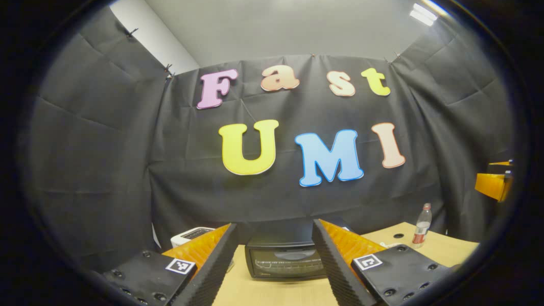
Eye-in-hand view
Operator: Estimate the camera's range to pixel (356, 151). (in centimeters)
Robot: Estimated at 87.5 cm.
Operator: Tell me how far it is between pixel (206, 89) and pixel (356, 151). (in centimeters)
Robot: Around 112.4 cm, point to point.
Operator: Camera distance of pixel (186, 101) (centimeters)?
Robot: The depth is 102.6 cm.
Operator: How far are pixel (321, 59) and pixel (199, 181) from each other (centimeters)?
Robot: 130.7 cm
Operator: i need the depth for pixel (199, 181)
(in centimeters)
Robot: 86.1 cm.
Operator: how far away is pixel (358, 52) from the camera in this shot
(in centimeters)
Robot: About 188.3 cm from the camera.
